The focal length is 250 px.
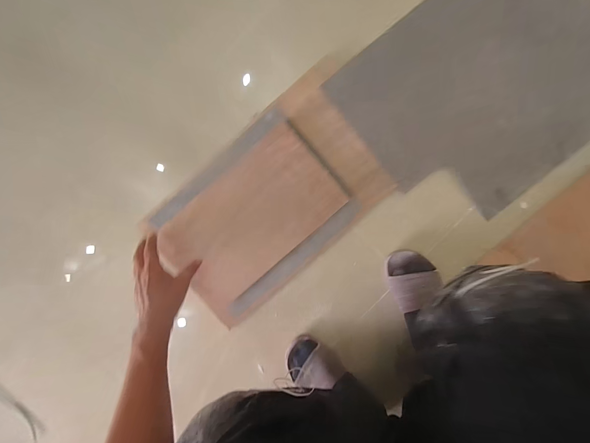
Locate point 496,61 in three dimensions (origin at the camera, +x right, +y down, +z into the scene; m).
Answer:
(0.381, -0.303, 0.477)

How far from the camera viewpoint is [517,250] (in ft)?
1.741

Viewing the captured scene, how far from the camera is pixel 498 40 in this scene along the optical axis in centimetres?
47.2

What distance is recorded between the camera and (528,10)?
47.9cm

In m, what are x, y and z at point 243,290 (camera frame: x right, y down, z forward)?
(-0.107, 0.144, 0.524)

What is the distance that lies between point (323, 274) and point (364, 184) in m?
0.208

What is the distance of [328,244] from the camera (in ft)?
1.765

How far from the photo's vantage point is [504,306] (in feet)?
0.571

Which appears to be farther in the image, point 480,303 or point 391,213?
point 391,213

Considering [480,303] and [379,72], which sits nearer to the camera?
[480,303]

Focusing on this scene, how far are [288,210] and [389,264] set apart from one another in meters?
0.236

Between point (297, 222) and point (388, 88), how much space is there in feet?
1.051

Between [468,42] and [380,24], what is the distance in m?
0.163

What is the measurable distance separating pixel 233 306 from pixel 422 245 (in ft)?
1.375

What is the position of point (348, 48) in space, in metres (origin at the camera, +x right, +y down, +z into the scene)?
(0.106, -0.343, 0.500)

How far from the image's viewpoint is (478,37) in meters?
0.465

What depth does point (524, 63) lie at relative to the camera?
1.578 ft

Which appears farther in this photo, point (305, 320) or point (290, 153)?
point (305, 320)

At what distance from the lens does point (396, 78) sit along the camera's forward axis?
0.491 metres

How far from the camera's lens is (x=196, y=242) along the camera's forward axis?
0.507 meters

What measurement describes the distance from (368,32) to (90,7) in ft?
2.100
